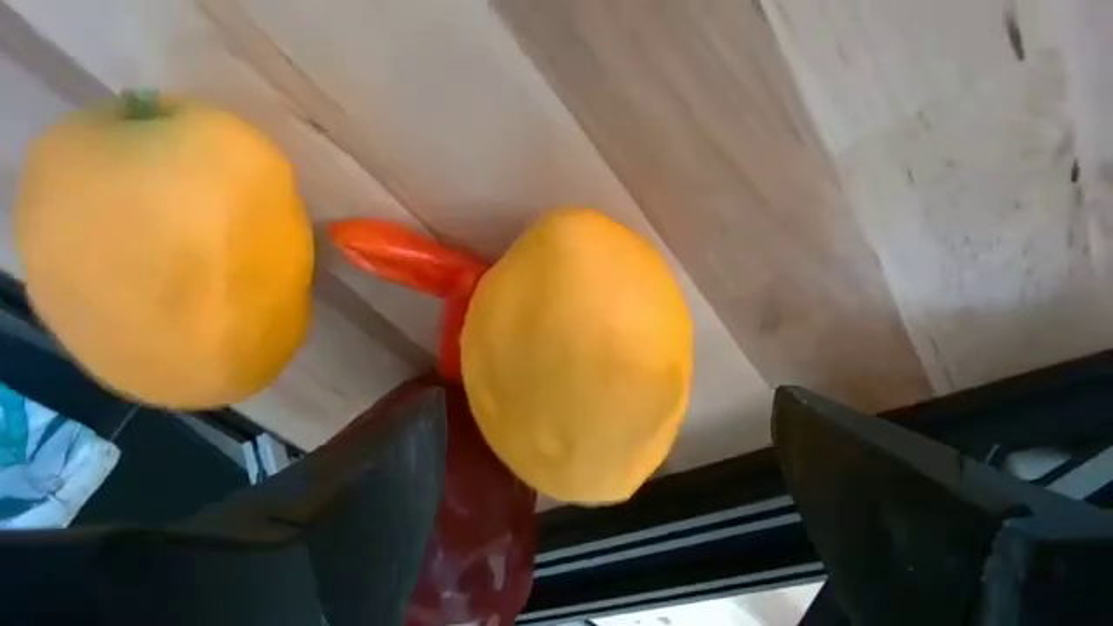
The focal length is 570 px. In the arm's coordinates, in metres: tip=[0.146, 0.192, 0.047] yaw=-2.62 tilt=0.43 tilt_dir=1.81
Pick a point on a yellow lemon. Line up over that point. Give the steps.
Yellow lemon: at (574, 355)
Going straight down, the gripper lands at: (628, 348)
Error right in the picture ~ -0.012 m
Error up in the picture ~ 0.000 m
Picture right, in the arm's axes = (cos(yaw), sin(yaw)) = (cos(-2.62), sin(-2.62)) = (-0.867, -0.498)
Picture up, in the arm's axes = (-sin(yaw), cos(yaw)) = (0.498, -0.867)
Move = error right * picture right + error up * picture up = -0.012 * (-0.867, -0.498) + 0.000 * (0.498, -0.867) = (0.010, 0.006) m
Goal = tip + move = (0.146, 0.192) + (0.010, 0.006) = (0.156, 0.198) m
Length of the move = sqrt(0.010**2 + 0.006**2) = 0.012 m
Lined up before the move (within 0.02 m)? 0.012 < 0.02, so yes
